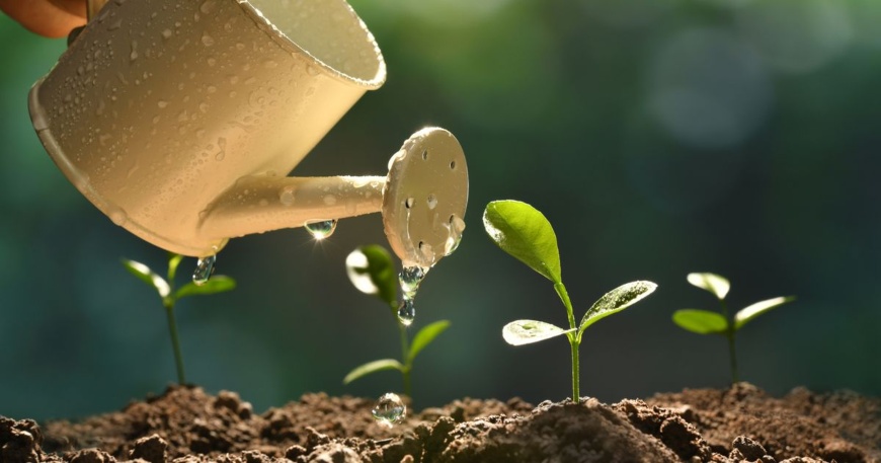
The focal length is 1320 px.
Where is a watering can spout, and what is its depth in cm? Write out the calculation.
Location: (395, 195)
Endpoints: (201, 213), (466, 193)
Size in the image = √((466 − 201)² + (213 − 193)²) = 266 px
Physical size ≈ 7.0 cm
Distance from the camera = focal length × physical size / size in the image = 1320 × 7.0 / 266 = 34.7 cm
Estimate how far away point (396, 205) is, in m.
0.33
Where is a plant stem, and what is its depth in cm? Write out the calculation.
Location: (571, 337)
Endpoints: (562, 282), (577, 402)
Size in the image = √((577 − 562)² + (402 − 282)²) = 121 px
Physical size ≈ 3.2 cm
Distance from the camera = focal length × physical size / size in the image = 1320 × 3.2 / 121 = 34.9 cm
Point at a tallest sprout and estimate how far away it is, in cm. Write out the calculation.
Location: (546, 261)
Endpoints: (495, 201), (578, 397)
Size in the image = √((578 − 495)² + (397 − 201)²) = 213 px
Physical size ≈ 5.6 cm
Distance from the camera = focal length × physical size / size in the image = 1320 × 5.6 / 213 = 34.7 cm
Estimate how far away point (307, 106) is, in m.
0.35
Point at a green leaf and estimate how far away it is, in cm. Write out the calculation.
Location: (524, 236)
Endpoints: (490, 203), (561, 276)
Size in the image = √((561 − 490)² + (276 − 203)²) = 102 px
Physical size ≈ 2.7 cm
Distance from the camera = focal length × physical size / size in the image = 1320 × 2.7 / 102 = 34.9 cm
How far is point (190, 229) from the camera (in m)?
0.37
